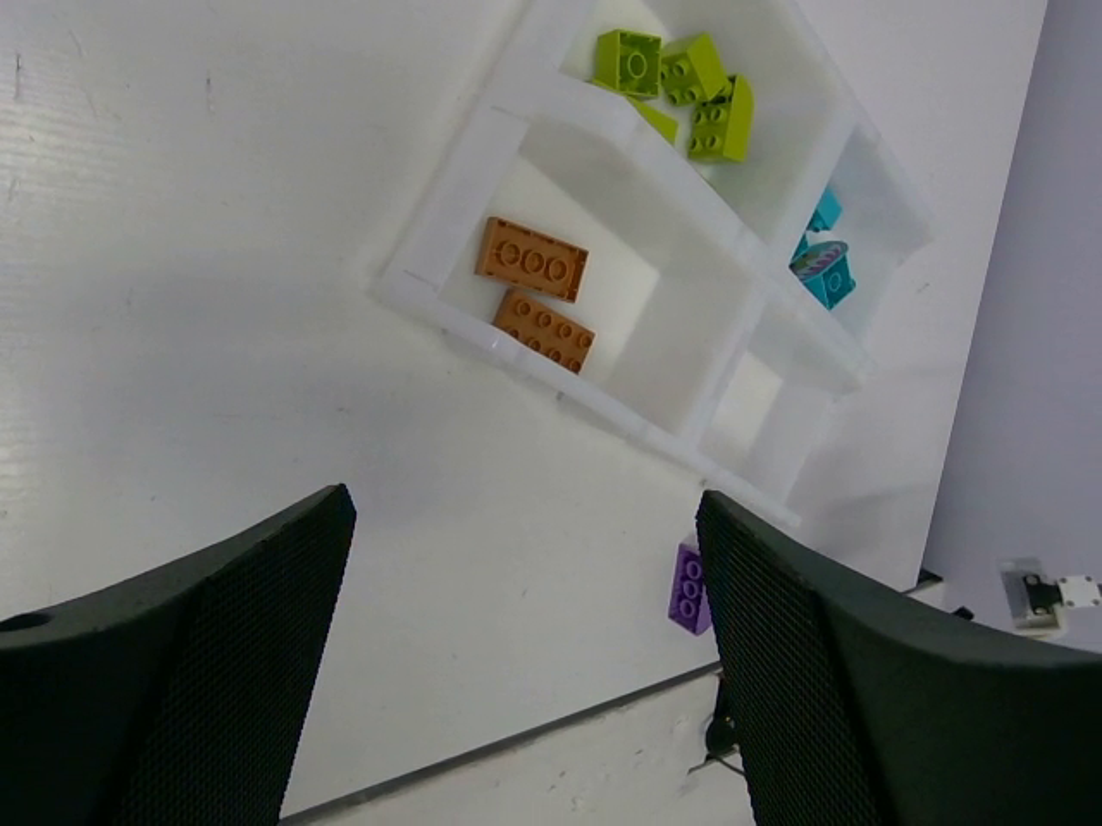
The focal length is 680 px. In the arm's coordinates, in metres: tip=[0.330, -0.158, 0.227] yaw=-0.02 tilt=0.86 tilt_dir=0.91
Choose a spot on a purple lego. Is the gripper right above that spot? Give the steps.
Purple lego: pixel (691, 611)
Going straight down, the gripper lands at: (286, 367)
Gap right in the picture ≈ 0.279 m
Gap up in the picture ≈ -0.211 m
Picture right, in the arm's axes = (cos(yaw), sin(yaw)) = (cos(-0.02), sin(-0.02)) = (1.000, -0.020)
Picture up, in the arm's axes = (-sin(yaw), cos(yaw)) = (0.020, 1.000)
Move = gap right · picture right + gap up · picture up = 0.279 · (1.000, -0.020) + (-0.211) · (0.020, 1.000) = (0.275, -0.217) m
New position = tip + move = (0.330, -0.158) + (0.275, -0.217) = (0.605, -0.375) m
Length of the move = √(0.275² + (-0.217)²) = 0.350 m
Lined up (within 0.02 m)? 0.350 ≥ 0.02, so no
